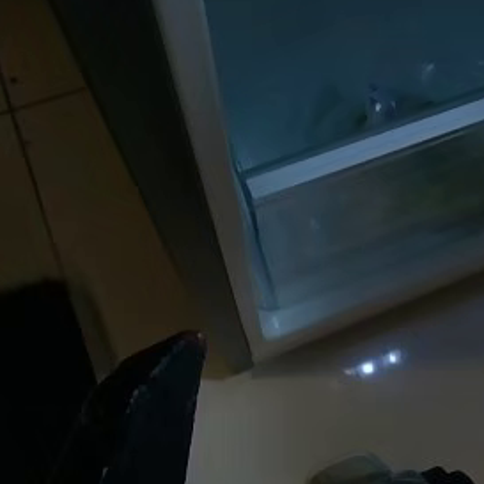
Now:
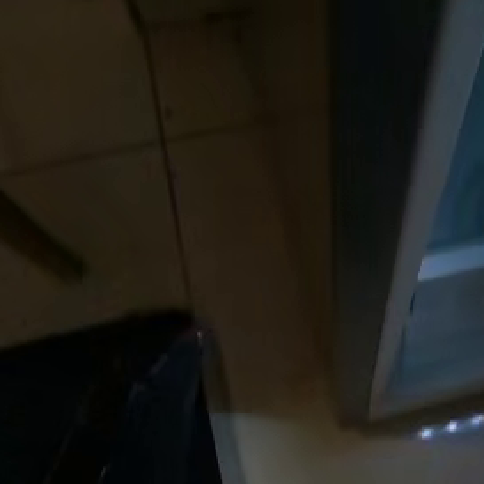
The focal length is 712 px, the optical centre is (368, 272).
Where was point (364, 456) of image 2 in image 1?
[260, 397]
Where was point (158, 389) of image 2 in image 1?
on the gripper
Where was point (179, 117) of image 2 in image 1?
[25, 82]
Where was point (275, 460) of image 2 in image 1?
hidden
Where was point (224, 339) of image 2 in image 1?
[102, 302]
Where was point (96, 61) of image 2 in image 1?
out of view
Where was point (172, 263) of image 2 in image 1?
[38, 233]
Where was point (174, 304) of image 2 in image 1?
[45, 274]
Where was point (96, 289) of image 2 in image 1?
out of view
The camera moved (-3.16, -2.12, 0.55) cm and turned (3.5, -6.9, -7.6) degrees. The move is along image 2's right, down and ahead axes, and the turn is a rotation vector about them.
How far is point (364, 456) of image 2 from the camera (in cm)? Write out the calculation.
In image 1: (260, 397)
Lens distortion: small
Corrected for the turn = (260, 397) rotated by (-3.5, 6.9, 7.6) degrees = (327, 431)
Disparity in x = 327 − 364 = -37 px
Pixels from centre = 327 − 368 = -41 px
Depth = (focal length × move right − pixels from centre × move ahead) / disparity = (712 × (-3.16) − (-41) × 0.55) / (-37) = (-2249.92 − (-22.55)) / (-37) = -2227.37 / (-37) = 60.2 cm
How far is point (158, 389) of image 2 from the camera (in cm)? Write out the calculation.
In image 1: it moves with the camera, so can't triangulate
Estimated depth ≈ 8.9 cm
